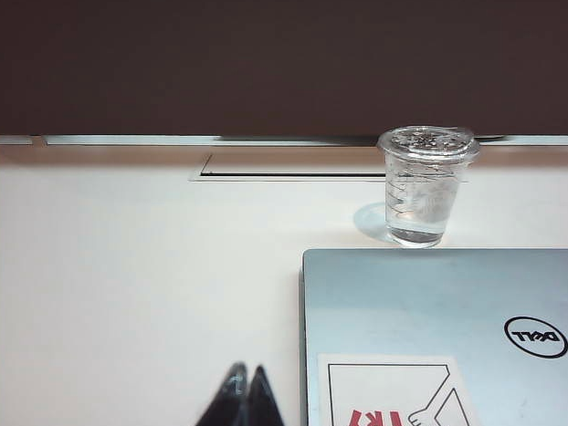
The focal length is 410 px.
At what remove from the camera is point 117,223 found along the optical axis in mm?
490

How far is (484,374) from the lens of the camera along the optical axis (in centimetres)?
26.7

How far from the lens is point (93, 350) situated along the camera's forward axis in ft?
1.031

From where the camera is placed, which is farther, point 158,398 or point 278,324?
point 278,324

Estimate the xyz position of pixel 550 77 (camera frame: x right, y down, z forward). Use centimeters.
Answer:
(41.7, -21.3, 64.6)

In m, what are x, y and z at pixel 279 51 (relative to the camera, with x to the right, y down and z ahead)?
(-0.006, -0.252, 0.648)

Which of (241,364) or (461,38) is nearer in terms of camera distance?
(241,364)

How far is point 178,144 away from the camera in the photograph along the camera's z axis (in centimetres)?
74.1

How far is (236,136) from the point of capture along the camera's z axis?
0.721 m

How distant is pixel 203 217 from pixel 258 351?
22.8cm

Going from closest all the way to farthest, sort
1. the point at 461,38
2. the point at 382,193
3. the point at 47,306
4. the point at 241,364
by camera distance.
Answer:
the point at 241,364 → the point at 47,306 → the point at 382,193 → the point at 461,38

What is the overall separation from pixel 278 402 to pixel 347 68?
532 mm

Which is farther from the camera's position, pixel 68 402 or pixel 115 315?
pixel 115 315

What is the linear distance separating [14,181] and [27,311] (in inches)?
13.12

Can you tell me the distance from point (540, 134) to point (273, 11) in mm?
481

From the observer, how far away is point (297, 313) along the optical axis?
346 millimetres

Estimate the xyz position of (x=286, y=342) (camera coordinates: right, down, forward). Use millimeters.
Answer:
(2, 99, 317)

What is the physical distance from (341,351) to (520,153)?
1.819ft

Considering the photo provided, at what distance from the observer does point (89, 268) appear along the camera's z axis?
1.344ft

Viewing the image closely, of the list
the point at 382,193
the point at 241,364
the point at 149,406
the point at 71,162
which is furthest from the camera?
the point at 71,162

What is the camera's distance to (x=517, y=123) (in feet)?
2.246

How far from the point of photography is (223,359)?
0.995 feet

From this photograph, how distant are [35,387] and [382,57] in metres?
0.602
